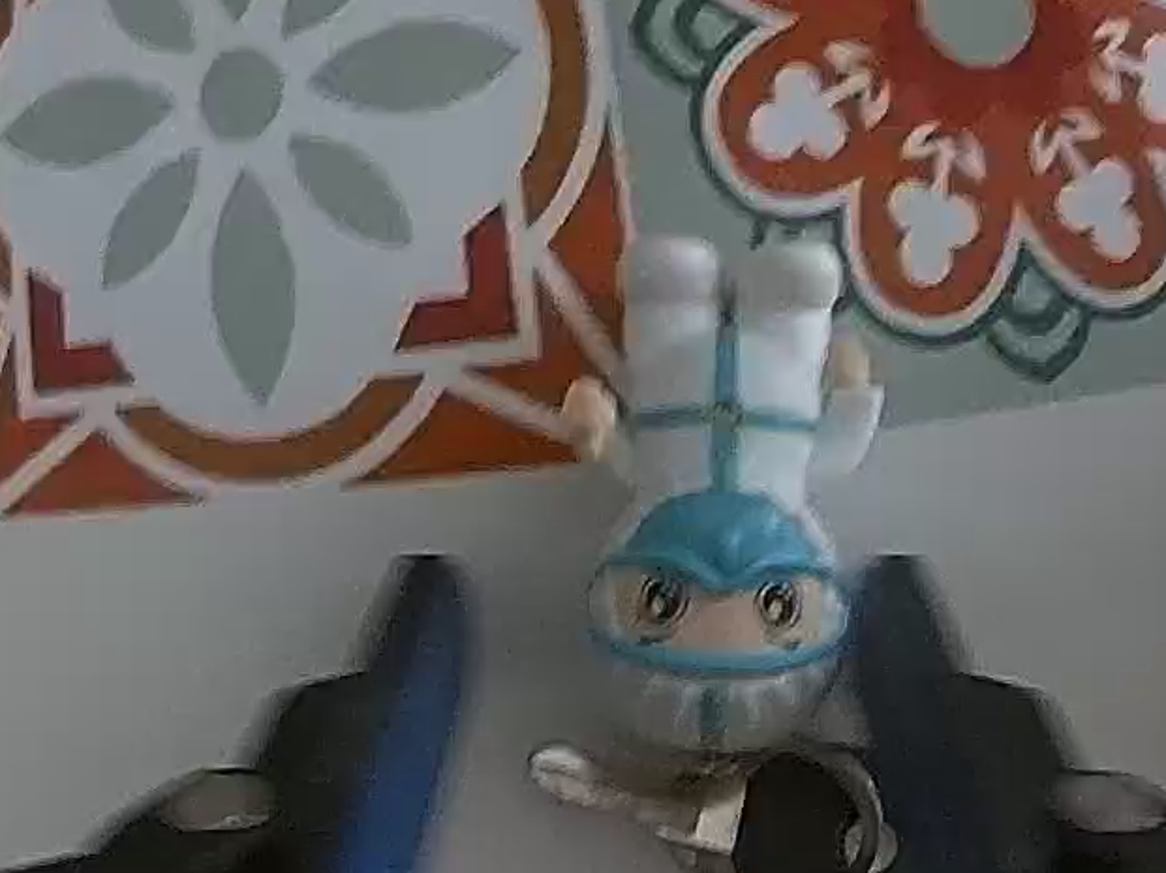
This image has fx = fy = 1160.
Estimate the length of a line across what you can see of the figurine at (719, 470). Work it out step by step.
True size ≈ 4.8 cm
Endpoints: (706, 760), (728, 279)
Apparent size = √((728 − 706)² + (760 − 279)²) = 482 px
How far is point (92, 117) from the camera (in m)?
0.132
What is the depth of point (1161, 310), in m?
0.133
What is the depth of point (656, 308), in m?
0.117
